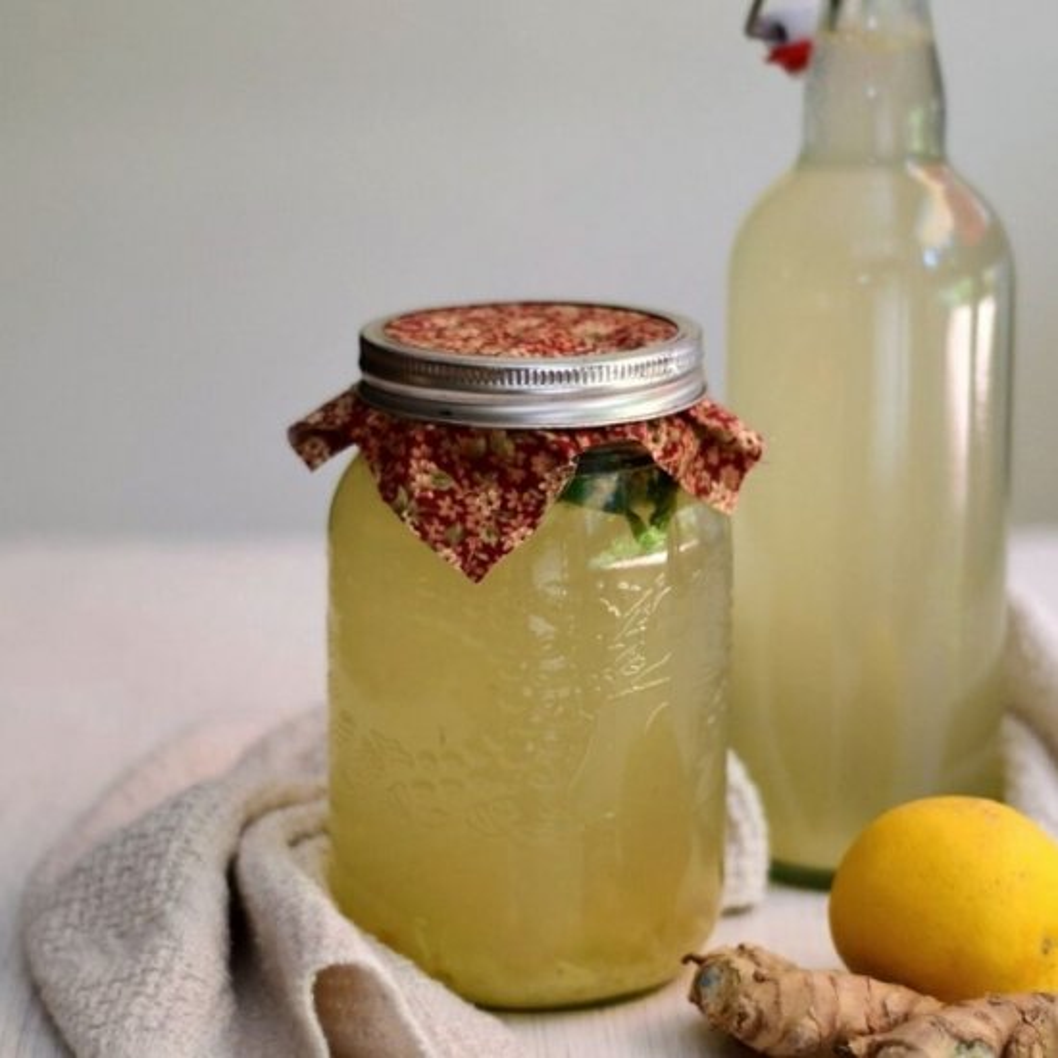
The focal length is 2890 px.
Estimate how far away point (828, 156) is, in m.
0.86
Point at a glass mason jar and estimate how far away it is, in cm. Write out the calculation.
Position in the image: (526, 674)
Edges: (508, 310), (543, 1003)
Span in pixels = √((543 − 508)² + (1003 − 310)²) = 694 px
True span ≈ 18.6 cm
Depth = focal length × true span ÷ span in pixels = 2890 × 18.6 ÷ 694 = 77.5 cm
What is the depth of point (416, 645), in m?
0.77
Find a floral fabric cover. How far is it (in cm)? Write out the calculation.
Position in the image: (512, 468)
Edges: (312, 468), (758, 456)
Span in pixels = √((758 − 312)² + (468 − 456)²) = 446 px
True span ≈ 11.5 cm
Depth = focal length × true span ÷ span in pixels = 2890 × 11.5 ÷ 446 = 74.5 cm
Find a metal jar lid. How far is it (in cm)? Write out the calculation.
Position in the image: (531, 364)
Edges: (362, 364), (701, 364)
Span in pixels = 701 − 362 = 339 px
True span ≈ 8.9 cm
Depth = focal length × true span ÷ span in pixels = 2890 × 8.9 ÷ 339 = 75.9 cm
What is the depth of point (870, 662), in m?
0.86
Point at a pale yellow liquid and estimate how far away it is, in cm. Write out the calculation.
Position in the image: (868, 493)
Edges: (828, 868), (880, 54)
Span in pixels = √((880 − 828)² + (868 − 54)²) = 816 px
True span ≈ 24.2 cm
Depth = focal length × true span ÷ span in pixels = 2890 × 24.2 ÷ 816 = 85.7 cm
